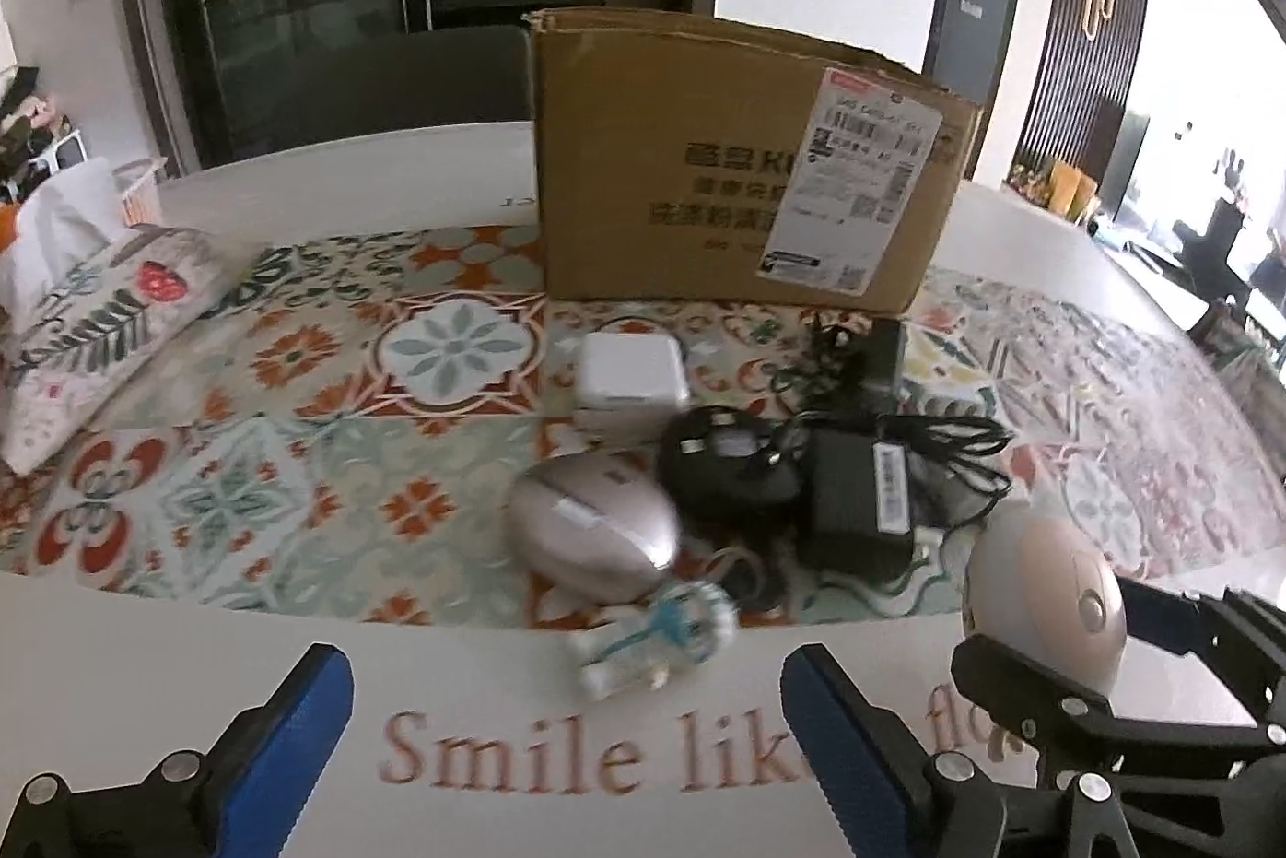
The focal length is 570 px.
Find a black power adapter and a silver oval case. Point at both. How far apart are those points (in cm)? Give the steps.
Black power adapter: pixel (854, 503), depth ≈ 18.6 cm
Silver oval case: pixel (592, 528), depth ≈ 18.0 cm
Gap in the image plane ≈ 9.5 cm
Depth gap = 18.6 − 18.0 = 0.6 cm
Total distance = √(gap in the image plane² + depth gap²) = √(9.5² + 0.6²) = 9.5 cm
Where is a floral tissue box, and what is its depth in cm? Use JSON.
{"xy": [94, 328], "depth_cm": 23.9}
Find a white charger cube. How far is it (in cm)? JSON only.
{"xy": [630, 381], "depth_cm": 22.4}
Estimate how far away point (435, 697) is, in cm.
17.5
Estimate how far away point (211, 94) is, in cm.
112.4
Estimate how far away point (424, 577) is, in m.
0.202
